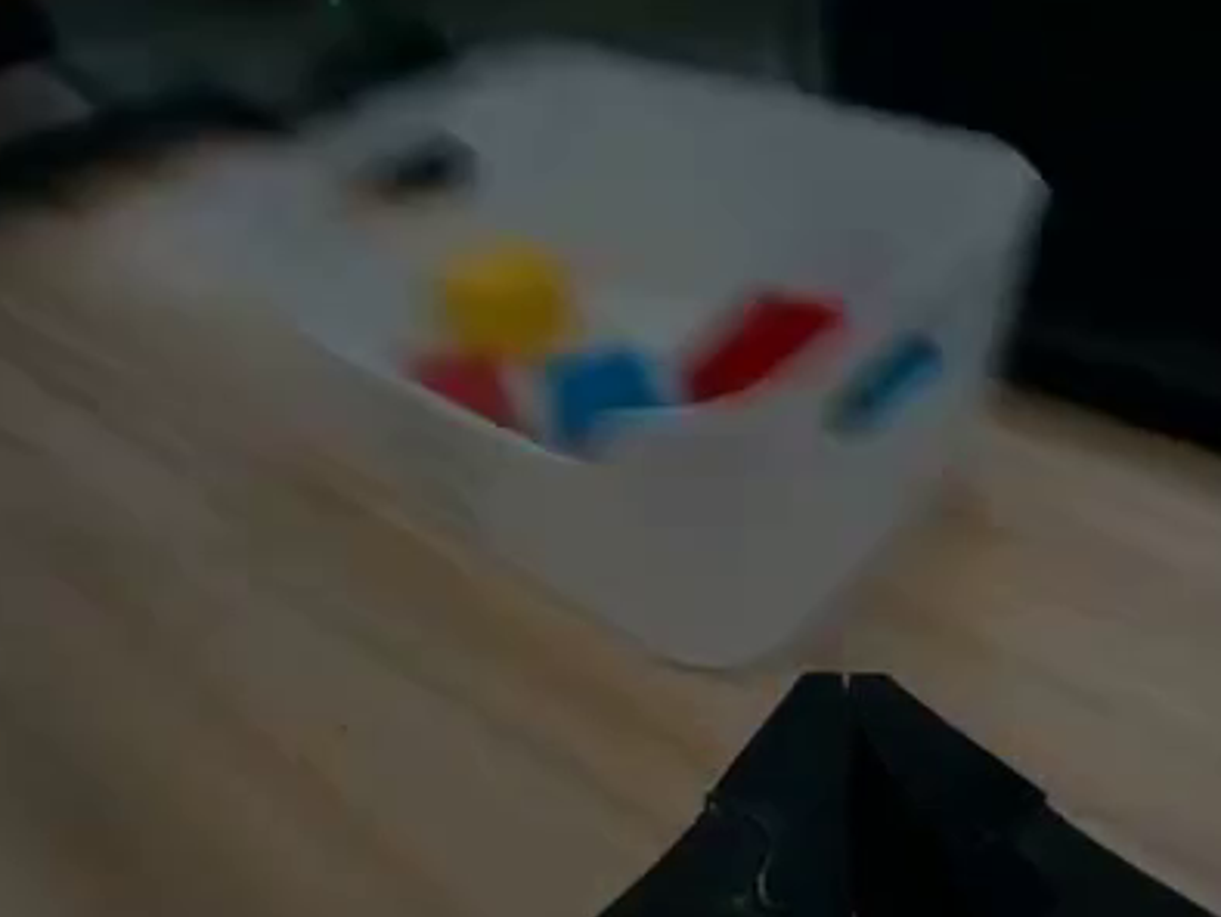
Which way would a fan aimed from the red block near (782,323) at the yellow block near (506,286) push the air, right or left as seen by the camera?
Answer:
left
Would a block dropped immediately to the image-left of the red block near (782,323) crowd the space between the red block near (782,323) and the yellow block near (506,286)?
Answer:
yes
